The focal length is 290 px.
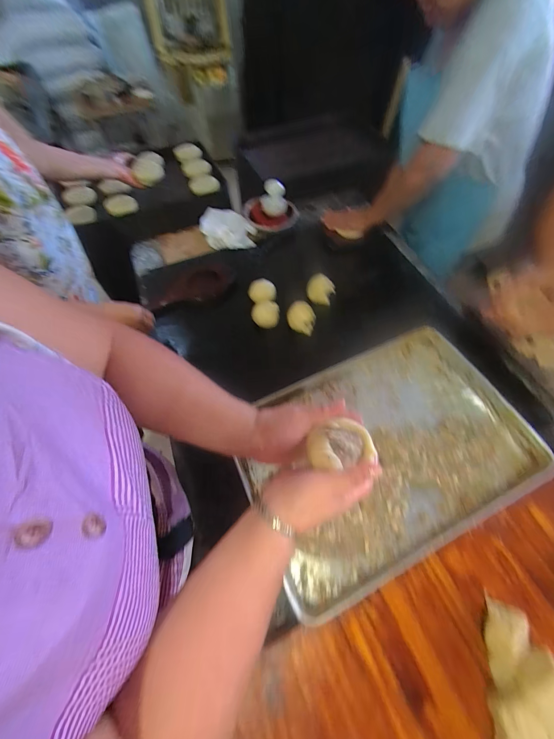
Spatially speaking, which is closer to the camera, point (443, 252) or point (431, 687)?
point (431, 687)

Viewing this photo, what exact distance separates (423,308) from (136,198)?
3.463 ft

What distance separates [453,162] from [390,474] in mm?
826

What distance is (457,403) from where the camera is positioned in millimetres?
704

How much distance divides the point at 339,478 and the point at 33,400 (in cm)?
27.7

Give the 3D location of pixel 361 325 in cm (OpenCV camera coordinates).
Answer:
(29.6, -15.3, 100.7)

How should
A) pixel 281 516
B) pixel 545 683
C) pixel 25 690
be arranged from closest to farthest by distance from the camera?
pixel 25 690 < pixel 281 516 < pixel 545 683

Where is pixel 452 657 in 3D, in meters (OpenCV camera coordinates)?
(0.282, 0.462, 0.460)

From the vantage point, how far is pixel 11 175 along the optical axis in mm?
510

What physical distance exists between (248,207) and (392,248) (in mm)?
514

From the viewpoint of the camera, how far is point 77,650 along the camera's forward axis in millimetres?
162

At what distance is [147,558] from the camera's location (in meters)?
0.234

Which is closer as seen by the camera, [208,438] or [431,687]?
[208,438]

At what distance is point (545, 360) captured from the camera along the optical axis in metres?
0.663

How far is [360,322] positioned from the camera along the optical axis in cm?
100.8

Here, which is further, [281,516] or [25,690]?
[281,516]

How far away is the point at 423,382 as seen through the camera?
74.1 centimetres

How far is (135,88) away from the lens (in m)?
2.002

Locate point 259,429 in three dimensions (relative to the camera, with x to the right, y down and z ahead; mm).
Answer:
(-22, 74, 354)

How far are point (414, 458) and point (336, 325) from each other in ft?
1.801

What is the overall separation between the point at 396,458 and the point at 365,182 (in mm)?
1043

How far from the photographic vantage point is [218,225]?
1021mm

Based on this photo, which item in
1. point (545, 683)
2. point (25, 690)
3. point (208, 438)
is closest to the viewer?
point (25, 690)
